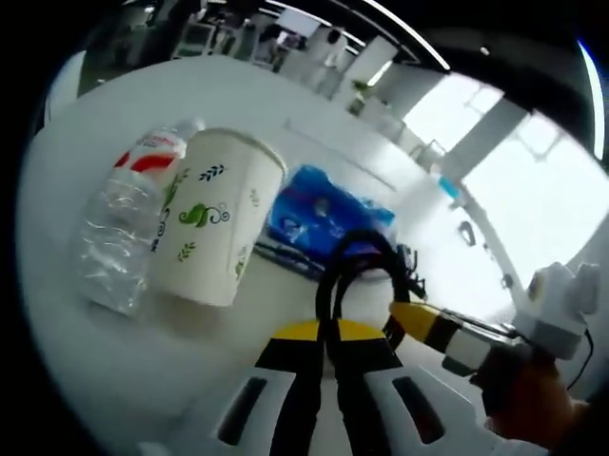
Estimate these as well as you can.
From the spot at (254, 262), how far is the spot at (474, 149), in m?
3.149 meters
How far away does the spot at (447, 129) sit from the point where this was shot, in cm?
256.4 centimeters
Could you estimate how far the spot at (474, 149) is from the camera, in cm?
208.7 centimeters
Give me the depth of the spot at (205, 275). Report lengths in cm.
7.5 centimeters
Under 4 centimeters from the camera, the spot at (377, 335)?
nope
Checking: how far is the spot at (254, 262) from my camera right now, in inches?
6.0 inches
